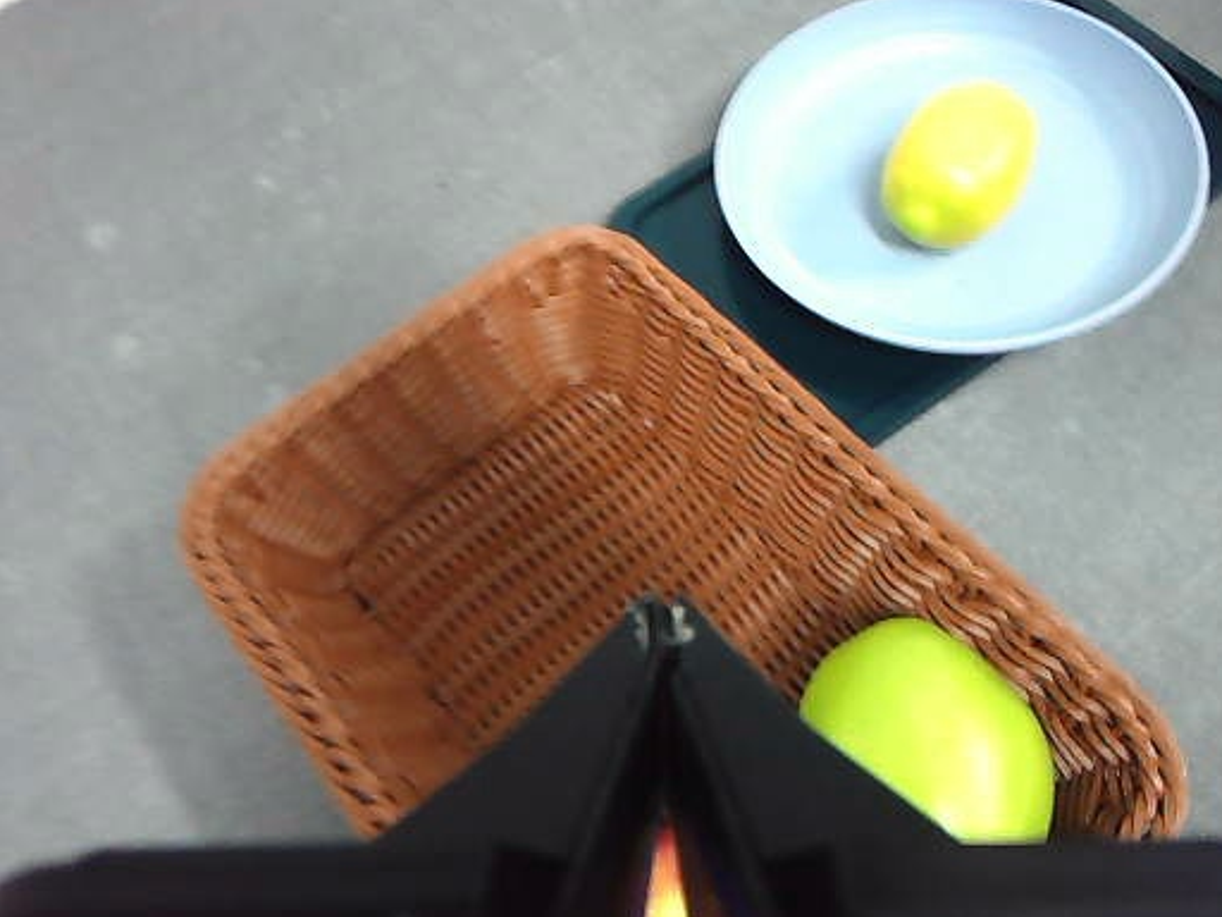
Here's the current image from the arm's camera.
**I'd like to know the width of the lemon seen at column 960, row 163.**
0.070 m

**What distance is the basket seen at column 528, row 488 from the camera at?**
0.427 m

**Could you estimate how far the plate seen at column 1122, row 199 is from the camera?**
0.464 m

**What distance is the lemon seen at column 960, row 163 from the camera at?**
0.427 m

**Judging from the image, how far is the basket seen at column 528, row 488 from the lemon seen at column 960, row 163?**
0.213 m

